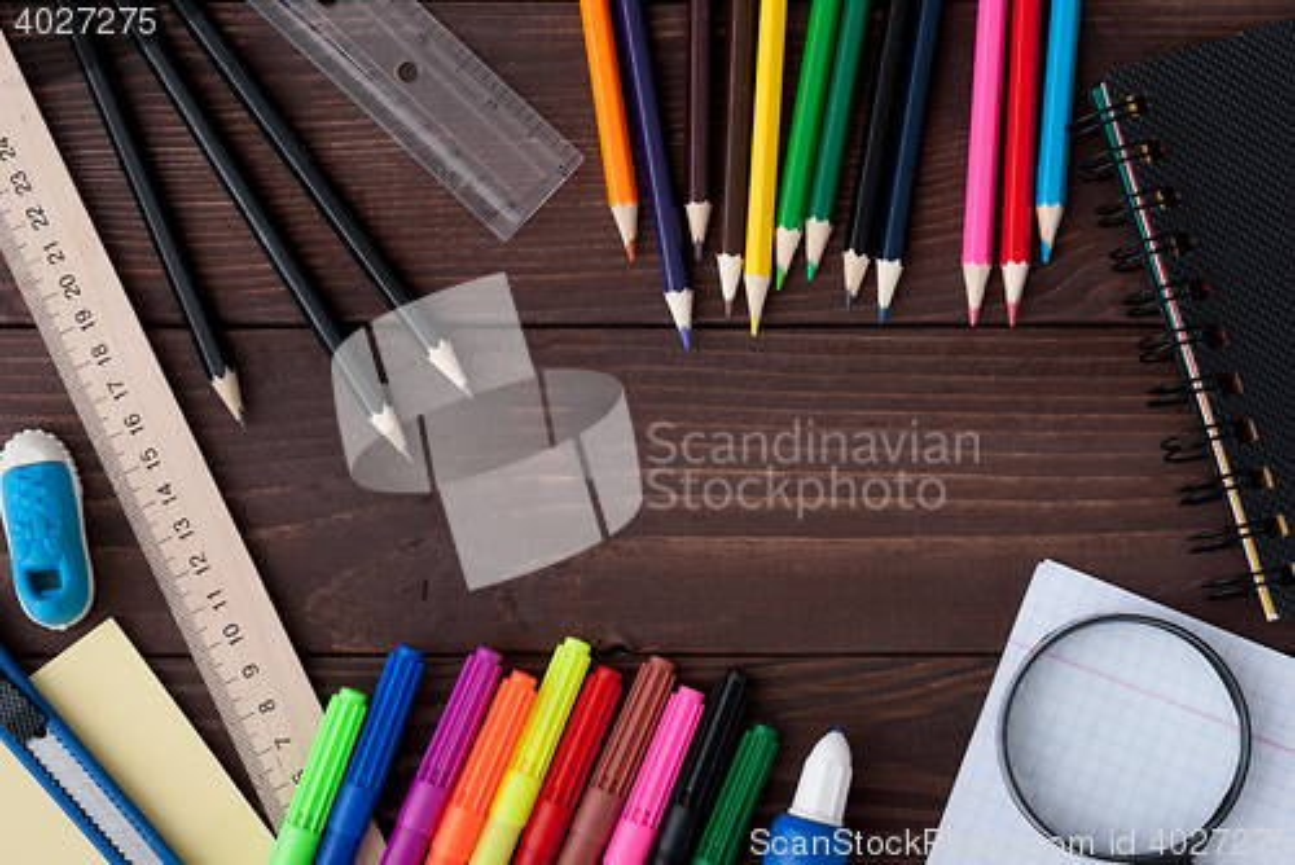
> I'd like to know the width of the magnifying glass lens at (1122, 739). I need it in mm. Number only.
59
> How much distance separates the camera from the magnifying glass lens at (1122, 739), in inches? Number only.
11.9
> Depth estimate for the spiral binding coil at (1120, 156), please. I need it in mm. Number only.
308
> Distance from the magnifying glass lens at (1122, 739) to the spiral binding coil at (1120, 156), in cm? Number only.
14.5
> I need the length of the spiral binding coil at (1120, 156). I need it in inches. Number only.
0.9
